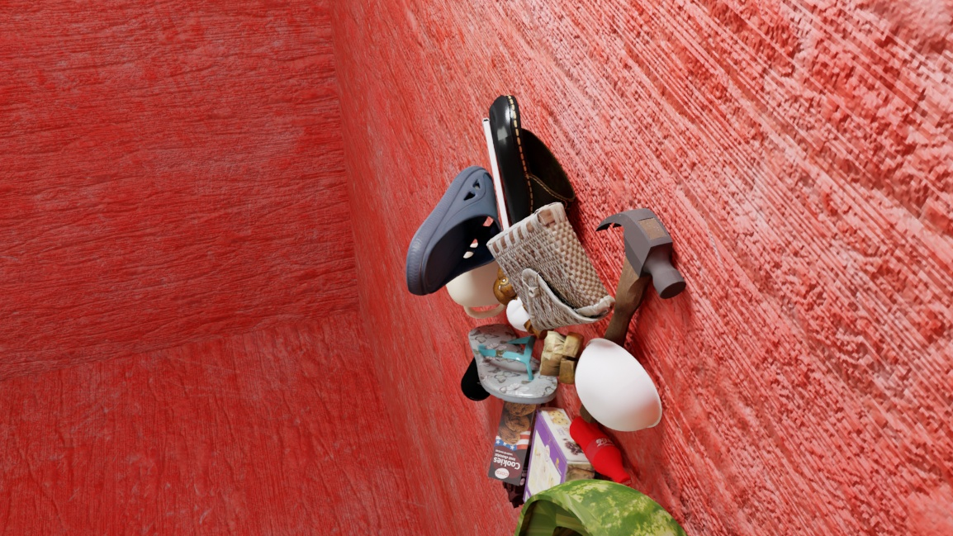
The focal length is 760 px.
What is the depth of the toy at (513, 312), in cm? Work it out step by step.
Opposite edges: (497, 272), (544, 337)
Actual span parallel to the image plane ~ 11.0 cm
Span in pixels = sqrt((544 - 497)**2 + (337 - 272)**2) = 80 px
Distance = focal length * actual span / span in pixels = 760 * 11.0 / 80 = 104.5 cm
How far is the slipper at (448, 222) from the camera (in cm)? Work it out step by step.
Opposite edges: (492, 178), (410, 292)
Actual span parallel to the image plane ~ 18.6 cm
Span in pixels = sqrt((492 - 410)**2 + (292 - 178)**2) = 140 px
Distance = focal length * actual span / span in pixels = 760 * 18.6 / 140 = 101.0 cm
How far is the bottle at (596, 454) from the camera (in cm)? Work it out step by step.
Opposite edges: (576, 417), (625, 484)
Actual span parallel to the image plane ~ 9.7 cm
Span in pixels = sqrt((625 - 576)**2 + (484 - 417)**2) = 83 px
Distance = focal length * actual span / span in pixels = 760 * 9.7 / 83 = 88.8 cm
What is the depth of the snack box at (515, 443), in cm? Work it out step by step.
Opposite edges: (519, 403), (505, 482)
Actual span parallel to the image plane ~ 11.5 cm
Span in pixels = sqrt((519 - 505)**2 + (482 - 403)**2) = 80 px
Distance = focal length * actual span / span in pixels = 760 * 11.5 / 80 = 109.2 cm
